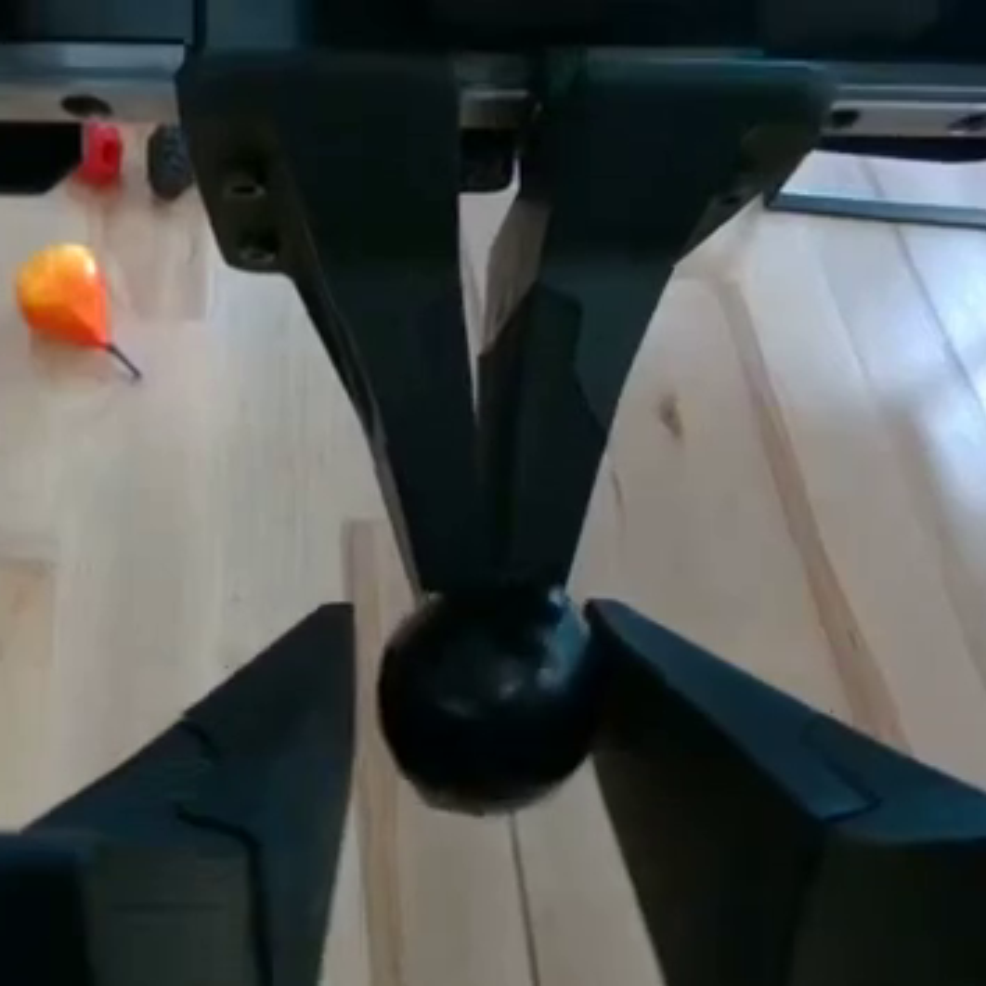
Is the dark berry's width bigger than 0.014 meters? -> yes
